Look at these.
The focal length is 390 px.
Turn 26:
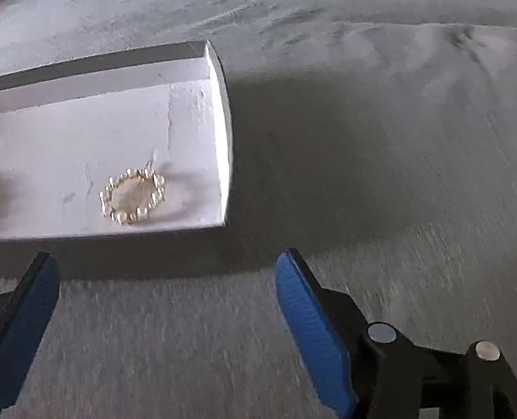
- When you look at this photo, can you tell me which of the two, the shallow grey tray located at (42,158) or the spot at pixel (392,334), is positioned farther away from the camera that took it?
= shallow grey tray located at (42,158)
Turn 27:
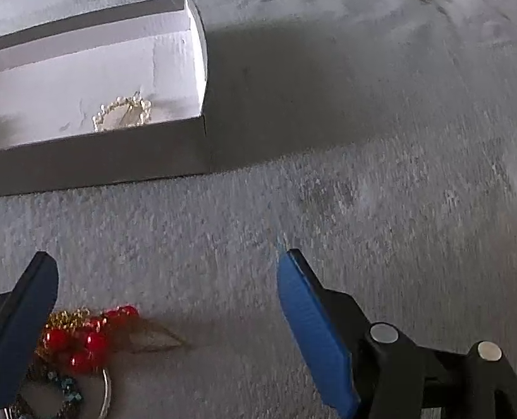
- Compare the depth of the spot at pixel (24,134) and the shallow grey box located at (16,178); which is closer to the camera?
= shallow grey box located at (16,178)
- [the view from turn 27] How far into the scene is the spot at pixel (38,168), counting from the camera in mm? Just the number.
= 179
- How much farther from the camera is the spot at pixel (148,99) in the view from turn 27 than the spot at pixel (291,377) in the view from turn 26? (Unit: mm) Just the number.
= 99
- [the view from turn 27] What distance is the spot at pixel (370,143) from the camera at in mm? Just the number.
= 215
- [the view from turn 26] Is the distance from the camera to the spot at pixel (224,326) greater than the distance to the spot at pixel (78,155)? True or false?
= False.
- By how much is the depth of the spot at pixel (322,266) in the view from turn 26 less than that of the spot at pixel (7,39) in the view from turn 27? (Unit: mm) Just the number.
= 95
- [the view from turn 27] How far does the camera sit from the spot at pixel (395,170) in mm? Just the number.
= 200
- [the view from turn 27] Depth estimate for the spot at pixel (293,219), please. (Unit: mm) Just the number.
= 183
